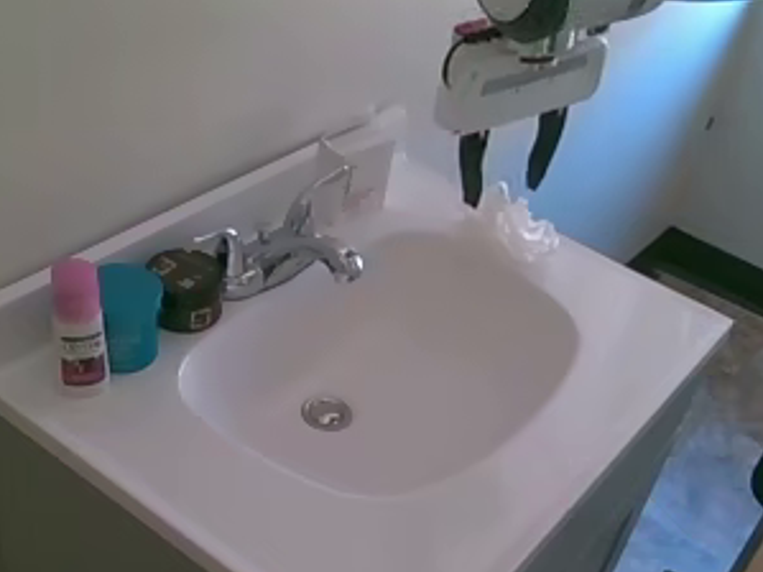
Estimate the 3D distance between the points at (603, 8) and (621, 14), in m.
0.029
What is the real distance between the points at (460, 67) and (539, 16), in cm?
15.3
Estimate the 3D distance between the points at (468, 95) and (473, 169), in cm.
9.6
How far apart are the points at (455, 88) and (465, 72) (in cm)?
1.7
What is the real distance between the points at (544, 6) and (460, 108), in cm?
18.1
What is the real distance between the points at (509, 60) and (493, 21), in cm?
13.9
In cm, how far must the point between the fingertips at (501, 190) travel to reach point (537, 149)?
5.7
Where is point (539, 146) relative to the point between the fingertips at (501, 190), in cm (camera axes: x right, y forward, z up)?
3.9, -1.6, 4.3
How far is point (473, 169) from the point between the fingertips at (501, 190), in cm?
7.2
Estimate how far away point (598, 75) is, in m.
1.039
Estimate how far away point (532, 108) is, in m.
1.015
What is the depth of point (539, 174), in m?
1.096
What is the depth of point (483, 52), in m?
0.950
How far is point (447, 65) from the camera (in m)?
0.936
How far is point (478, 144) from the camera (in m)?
1.012
